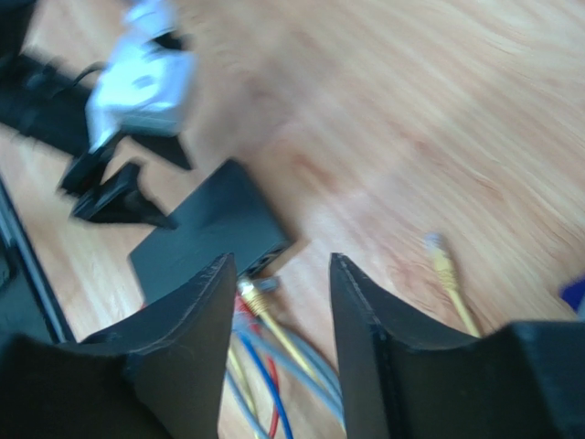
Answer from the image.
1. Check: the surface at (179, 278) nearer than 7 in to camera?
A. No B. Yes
A.
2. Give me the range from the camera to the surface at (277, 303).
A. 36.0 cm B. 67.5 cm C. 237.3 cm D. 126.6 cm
A.
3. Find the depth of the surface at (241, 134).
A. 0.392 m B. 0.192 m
A.
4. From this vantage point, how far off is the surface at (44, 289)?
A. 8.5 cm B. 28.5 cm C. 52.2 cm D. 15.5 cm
C.
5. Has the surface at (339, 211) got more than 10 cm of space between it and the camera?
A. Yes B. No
A.
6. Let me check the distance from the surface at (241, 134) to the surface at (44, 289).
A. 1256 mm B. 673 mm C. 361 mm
C.
